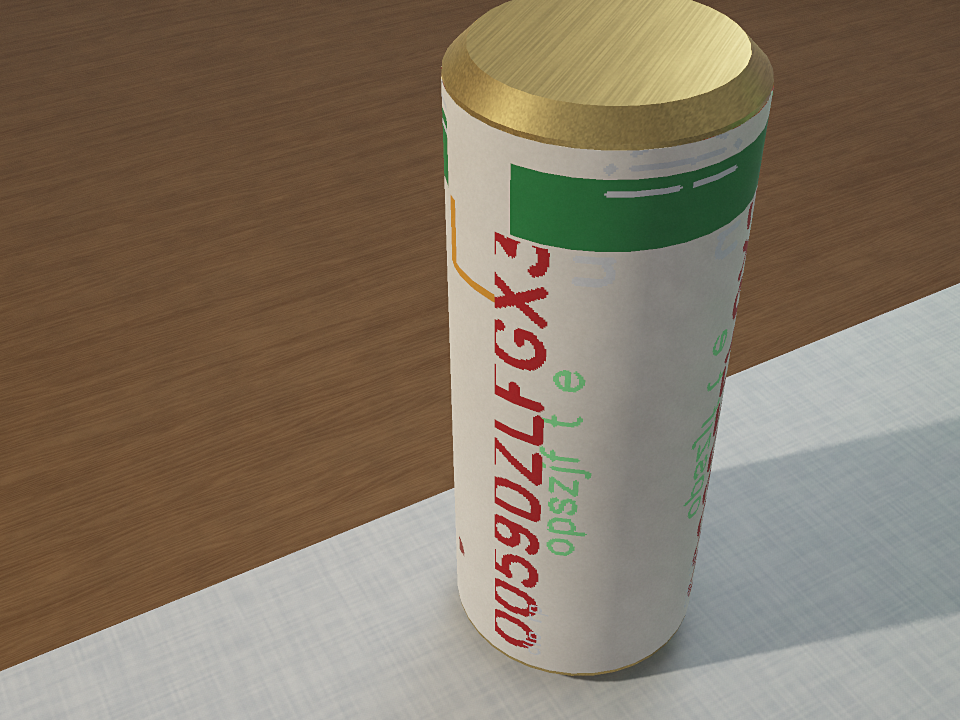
- Find the distance between the can @ 592,311 and the camera. Use a full sentence.
- Measured from the camera, the can @ 592,311 is 18.4 cm away.
- Find the distance between the spot at 512,313 and the camera. Use a full sentence.
- Measured from the camera, the spot at 512,313 is 19.0 cm away.
- Find the distance between the spot at 535,54 and the camera. Use a full sentence.
- Measured from the camera, the spot at 535,54 is 18.0 cm away.
- Find the distance between the spot at 866,143 and the camera. Use a full sentence.
- Measured from the camera, the spot at 866,143 is 228.8 cm away.
- Find the distance between the spot at 662,418 and the camera. Use a full sentence.
- Measured from the camera, the spot at 662,418 is 20.2 cm away.
- Find the distance between the spot at 789,319 and the camera. Use a full sentence.
- Measured from the camera, the spot at 789,319 is 184.5 cm away.
- I'd like to know which is nearer the camera: the spot at 732,306 or the spot at 410,46. Use a full sentence.
- Depth-wise, of the spot at 732,306 and the spot at 410,46, the nearer is the spot at 732,306.
